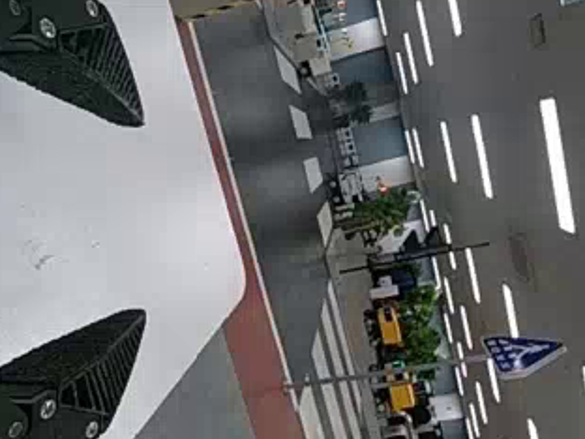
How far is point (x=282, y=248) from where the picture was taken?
418.6 centimeters or so.
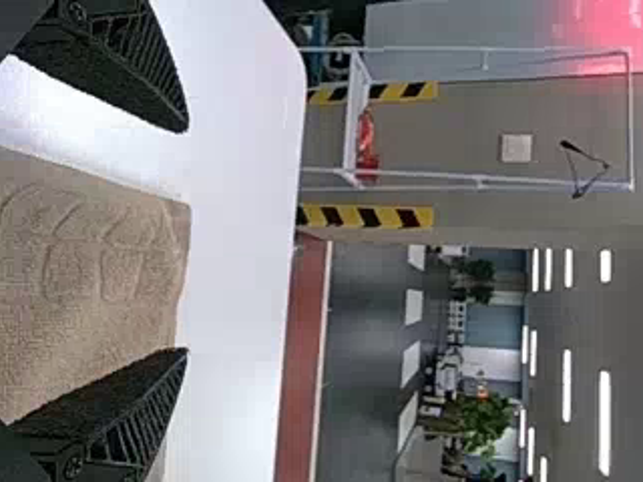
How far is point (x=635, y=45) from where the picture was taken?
180.2 centimeters or so.
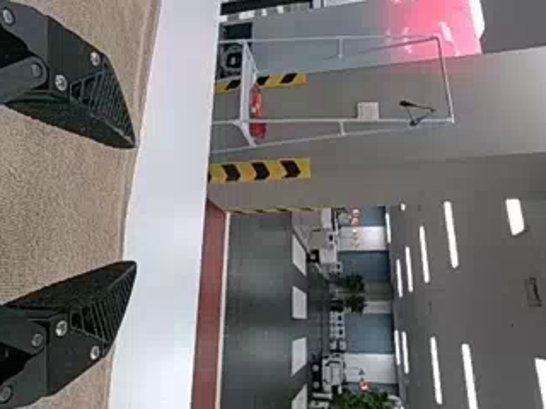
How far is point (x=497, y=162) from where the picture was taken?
209.3 centimeters or so.
